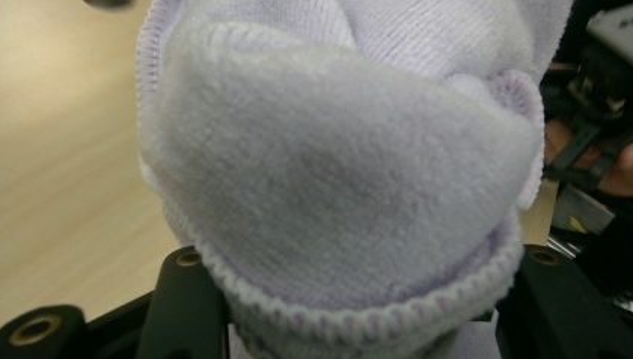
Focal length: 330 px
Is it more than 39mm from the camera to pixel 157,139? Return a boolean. True
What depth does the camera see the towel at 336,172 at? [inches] 2.2
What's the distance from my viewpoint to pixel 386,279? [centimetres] 6.0
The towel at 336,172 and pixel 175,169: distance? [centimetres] 3.2
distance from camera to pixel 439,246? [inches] 2.4
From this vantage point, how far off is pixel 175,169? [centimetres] 6.4
